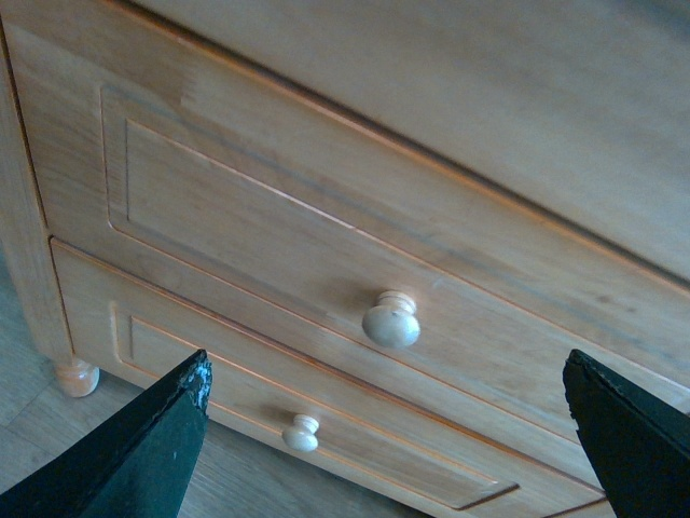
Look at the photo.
1. Report fingertip-to-drawer at (130, 328) range.
23.6cm
2. How far in the gripper's pointing direction does the pale round knob at (391, 326) lie beyond the fingertips?
6.6cm
